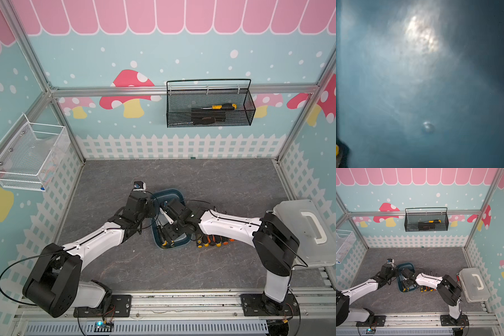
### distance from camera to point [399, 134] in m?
0.101 metres

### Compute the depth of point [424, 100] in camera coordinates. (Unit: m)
0.097 metres

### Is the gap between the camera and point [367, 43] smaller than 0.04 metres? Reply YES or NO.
NO

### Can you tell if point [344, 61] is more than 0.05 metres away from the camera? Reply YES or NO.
YES

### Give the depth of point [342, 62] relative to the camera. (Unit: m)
0.094 metres

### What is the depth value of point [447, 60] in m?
0.093 metres

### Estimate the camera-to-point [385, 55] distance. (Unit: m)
0.093 metres

